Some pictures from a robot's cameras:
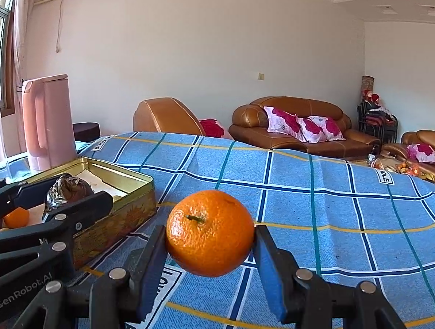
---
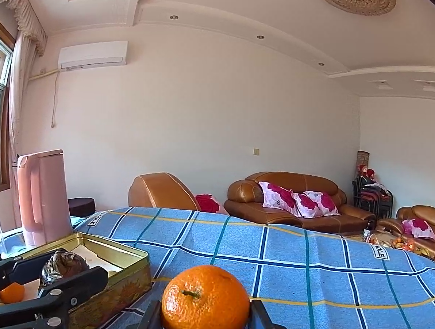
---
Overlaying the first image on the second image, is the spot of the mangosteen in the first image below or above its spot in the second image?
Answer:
Above
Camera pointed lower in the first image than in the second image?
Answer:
Yes
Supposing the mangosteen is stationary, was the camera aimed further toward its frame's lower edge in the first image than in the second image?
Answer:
Yes
